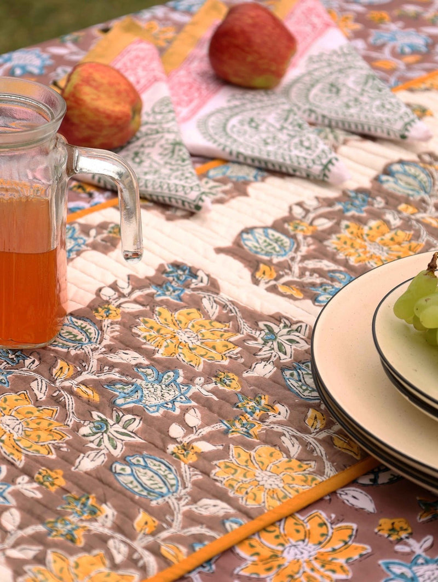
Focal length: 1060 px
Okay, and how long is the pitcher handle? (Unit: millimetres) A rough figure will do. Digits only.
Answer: 97
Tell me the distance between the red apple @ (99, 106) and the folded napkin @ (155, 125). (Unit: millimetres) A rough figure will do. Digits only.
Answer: 71
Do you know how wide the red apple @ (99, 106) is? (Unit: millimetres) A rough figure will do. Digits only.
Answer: 75
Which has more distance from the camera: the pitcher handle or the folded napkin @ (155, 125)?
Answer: folded napkin
